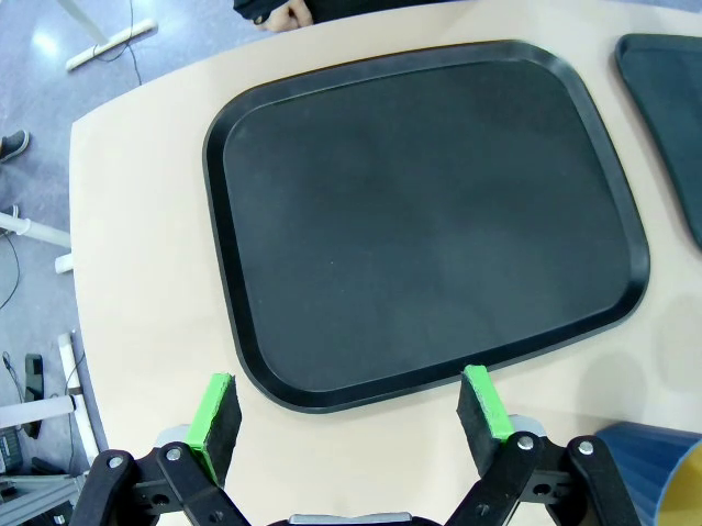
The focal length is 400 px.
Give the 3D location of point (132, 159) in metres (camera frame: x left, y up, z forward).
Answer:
(0.203, 0.097, 0.324)

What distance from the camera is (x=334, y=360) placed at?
0.934 feet

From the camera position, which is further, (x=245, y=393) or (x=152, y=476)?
(x=245, y=393)

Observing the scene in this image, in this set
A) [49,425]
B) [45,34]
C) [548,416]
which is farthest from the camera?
[45,34]

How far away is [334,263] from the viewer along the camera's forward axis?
29.5 centimetres

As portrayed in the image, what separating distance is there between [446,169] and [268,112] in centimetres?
15.6

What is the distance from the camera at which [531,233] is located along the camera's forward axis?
292 millimetres

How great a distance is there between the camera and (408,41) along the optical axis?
0.329 m

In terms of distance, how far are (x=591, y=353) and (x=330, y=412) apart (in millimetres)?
214

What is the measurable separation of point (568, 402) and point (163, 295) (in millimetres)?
341

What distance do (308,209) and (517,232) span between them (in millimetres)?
165

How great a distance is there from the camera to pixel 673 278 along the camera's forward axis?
28.2 cm

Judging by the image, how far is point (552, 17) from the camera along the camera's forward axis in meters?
0.330

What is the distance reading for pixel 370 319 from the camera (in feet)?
0.944

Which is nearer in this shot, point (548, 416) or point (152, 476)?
point (152, 476)

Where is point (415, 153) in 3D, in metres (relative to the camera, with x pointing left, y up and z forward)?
(-0.052, 0.088, 0.306)

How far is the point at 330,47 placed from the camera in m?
0.331

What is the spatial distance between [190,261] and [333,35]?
0.799 ft

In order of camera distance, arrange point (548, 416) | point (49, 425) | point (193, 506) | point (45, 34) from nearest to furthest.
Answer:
1. point (193, 506)
2. point (548, 416)
3. point (49, 425)
4. point (45, 34)

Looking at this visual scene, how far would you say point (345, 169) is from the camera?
307 millimetres

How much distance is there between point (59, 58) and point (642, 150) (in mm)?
2310

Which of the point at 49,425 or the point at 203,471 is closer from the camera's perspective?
the point at 203,471

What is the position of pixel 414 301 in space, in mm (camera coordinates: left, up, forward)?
(-47, -28, 288)
